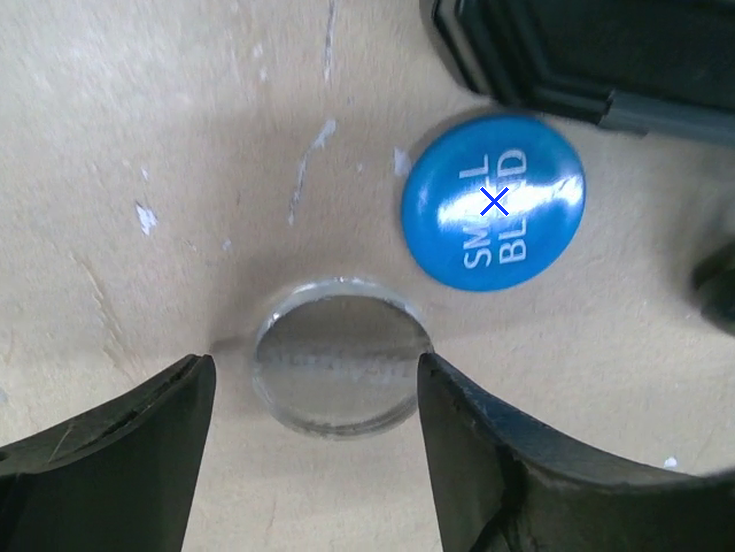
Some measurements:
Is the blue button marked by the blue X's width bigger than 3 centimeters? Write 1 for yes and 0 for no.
1

